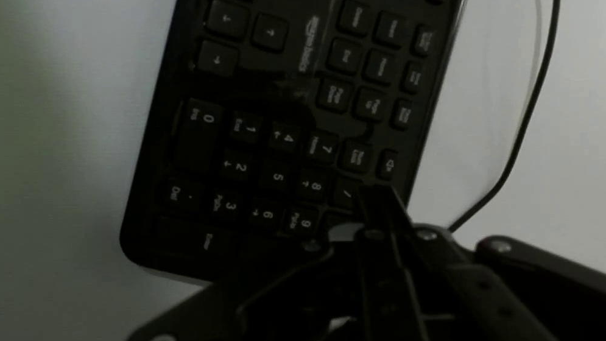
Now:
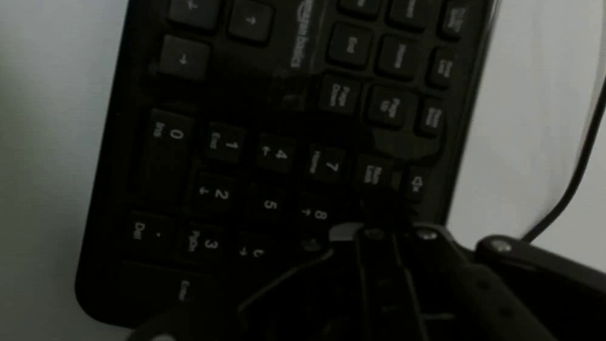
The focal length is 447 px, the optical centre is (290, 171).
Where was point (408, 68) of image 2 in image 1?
[388, 76]
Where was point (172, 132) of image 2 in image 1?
[205, 117]
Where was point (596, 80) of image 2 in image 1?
[527, 91]
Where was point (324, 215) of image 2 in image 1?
[319, 186]
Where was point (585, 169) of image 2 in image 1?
[515, 160]
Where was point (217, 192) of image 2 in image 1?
[238, 165]
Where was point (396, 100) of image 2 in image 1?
[377, 101]
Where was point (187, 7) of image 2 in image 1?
[222, 19]
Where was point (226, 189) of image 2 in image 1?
[245, 163]
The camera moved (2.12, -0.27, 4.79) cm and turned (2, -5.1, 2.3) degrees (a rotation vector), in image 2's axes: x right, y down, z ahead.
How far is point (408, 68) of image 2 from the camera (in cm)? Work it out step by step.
Same point in image 1: (388, 76)
Lens distortion: small
With the camera's turn undone = (388, 76) rotated by (-2, 5.1, -2.3) degrees = (426, 85)
Disparity in x = 426 - 408 = 18 px
Pixels from centre = 426 - 290 = 136 px
Depth = (focal length × move right - pixels from centre × move ahead) / disparity = (447 × 2.12 - 136 × 4.79) / 18 = (947.64 - 651.44) / 18 = 296.2 / 18 = 16.5 cm
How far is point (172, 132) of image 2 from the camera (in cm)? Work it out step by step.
Same point in image 1: (205, 117)
Lens distortion: small
With the camera's turn undone = (205, 117) rotated by (-2, 5.1, -2.3) degrees = (244, 136)
Disparity in x = 244 - 172 = 72 px
Pixels from centre = 244 - 290 = -46 px
Depth = (focal length × move right - pixels from centre × move ahead) / disparity = (447 × 2.12 - (-46) × 4.79) / 72 = (947.64 - (-220.34)) / 72 = 1167.98 / 72 = 16.2 cm
